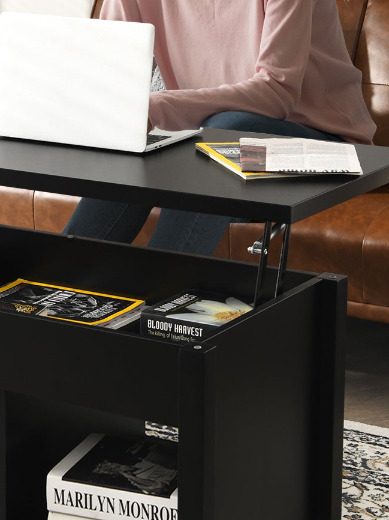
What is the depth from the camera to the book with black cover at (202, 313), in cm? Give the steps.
Edges: (141, 311), (250, 311)
Real span parallel to the image plane ≈ 15.1 cm
Apparent span = 250 − 141 = 109 px
Focal length ≈ 1290 px
Depth = focal length × real span / apparent span = 1290 × 15.1 / 109 = 178.7 cm
